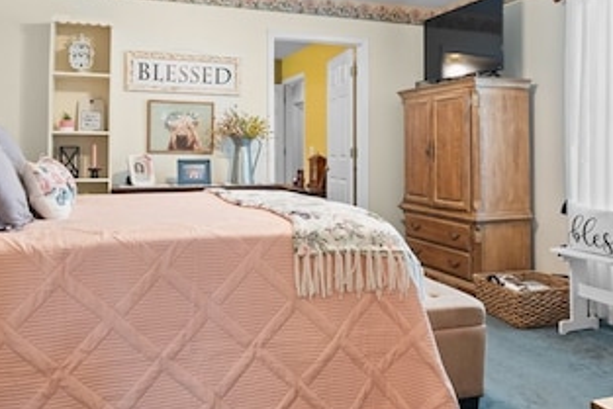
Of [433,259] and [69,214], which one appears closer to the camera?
[69,214]

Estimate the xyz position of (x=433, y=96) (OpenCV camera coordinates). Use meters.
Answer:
(1.05, -0.90, 4.44)

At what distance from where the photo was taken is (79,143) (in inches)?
166

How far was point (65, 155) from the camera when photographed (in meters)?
4.19

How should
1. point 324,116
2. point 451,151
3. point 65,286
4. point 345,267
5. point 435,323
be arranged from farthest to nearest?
point 324,116, point 451,151, point 435,323, point 345,267, point 65,286

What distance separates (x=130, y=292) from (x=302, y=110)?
5.63 metres

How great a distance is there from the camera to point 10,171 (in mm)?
1742

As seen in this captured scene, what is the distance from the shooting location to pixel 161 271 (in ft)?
5.12

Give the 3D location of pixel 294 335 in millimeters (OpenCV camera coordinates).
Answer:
(-37, 392, 1701)

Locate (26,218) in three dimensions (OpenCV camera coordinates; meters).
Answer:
(-0.87, 0.04, 1.70)

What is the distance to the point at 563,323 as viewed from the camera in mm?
3474

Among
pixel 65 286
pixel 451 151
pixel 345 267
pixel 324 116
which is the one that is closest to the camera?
pixel 65 286

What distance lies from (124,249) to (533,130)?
3.61 m

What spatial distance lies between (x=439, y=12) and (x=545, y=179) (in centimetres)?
192

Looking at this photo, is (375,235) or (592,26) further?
(592,26)

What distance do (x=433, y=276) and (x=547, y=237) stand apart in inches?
36.1

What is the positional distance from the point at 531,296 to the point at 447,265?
0.90 metres

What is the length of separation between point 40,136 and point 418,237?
10.4ft

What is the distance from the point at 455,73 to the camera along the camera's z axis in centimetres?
443

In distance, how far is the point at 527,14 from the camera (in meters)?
4.16

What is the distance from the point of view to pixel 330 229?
177 centimetres

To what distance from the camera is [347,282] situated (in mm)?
1745

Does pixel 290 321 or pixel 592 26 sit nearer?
pixel 290 321
